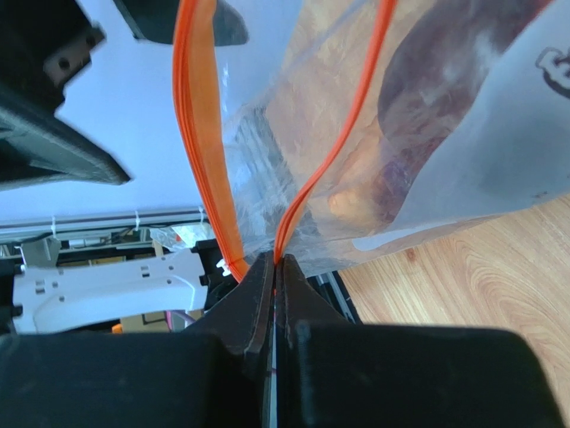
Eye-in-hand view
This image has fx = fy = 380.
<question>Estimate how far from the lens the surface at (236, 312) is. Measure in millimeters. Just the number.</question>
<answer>85</answer>
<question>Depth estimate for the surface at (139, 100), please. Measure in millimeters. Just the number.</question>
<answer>605</answer>
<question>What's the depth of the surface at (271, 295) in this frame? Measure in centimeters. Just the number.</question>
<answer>9.9</answer>
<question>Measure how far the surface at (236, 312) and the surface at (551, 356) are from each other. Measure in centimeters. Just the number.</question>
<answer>26.7</answer>
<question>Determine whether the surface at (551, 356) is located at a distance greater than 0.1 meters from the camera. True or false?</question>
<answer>True</answer>
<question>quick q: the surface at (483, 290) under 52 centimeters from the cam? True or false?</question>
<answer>True</answer>
